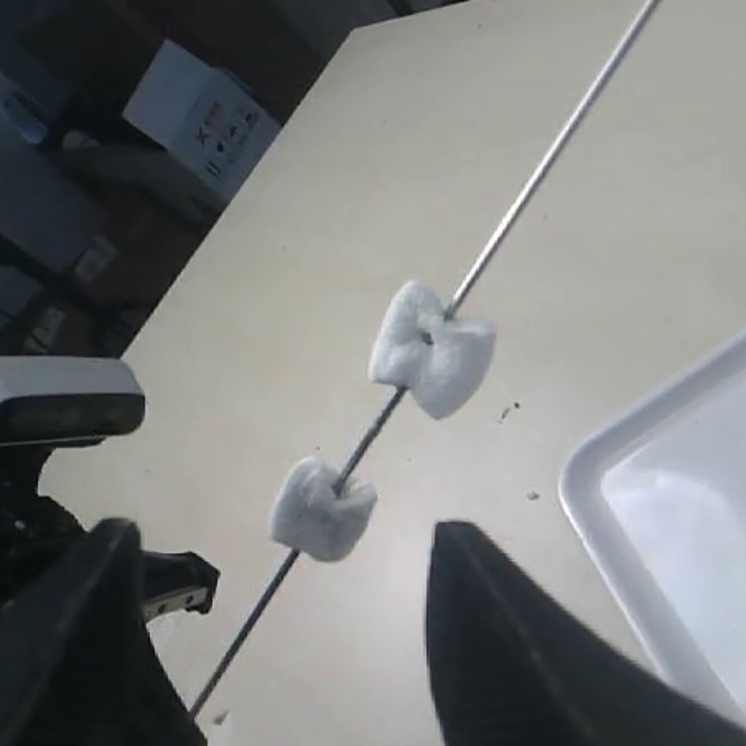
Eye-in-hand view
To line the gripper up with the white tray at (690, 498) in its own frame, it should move 189 mm right and 121 mm down.
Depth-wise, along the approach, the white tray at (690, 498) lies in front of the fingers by 231 mm.
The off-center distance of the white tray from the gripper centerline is 189 mm right.
